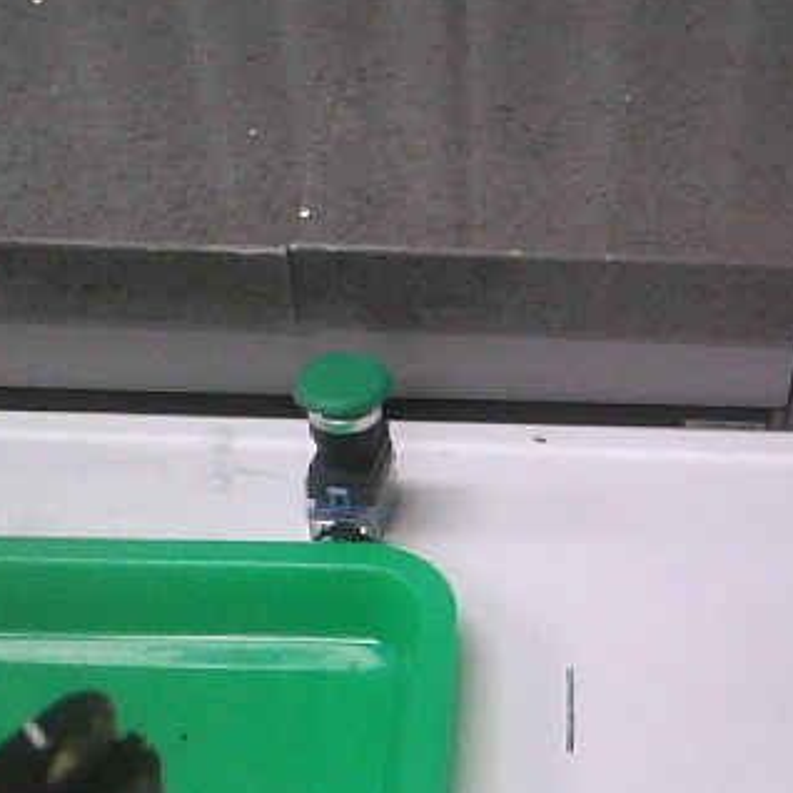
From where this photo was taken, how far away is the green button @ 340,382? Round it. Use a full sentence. The estimated depth of the green button @ 340,382 from the camera is 19 in.
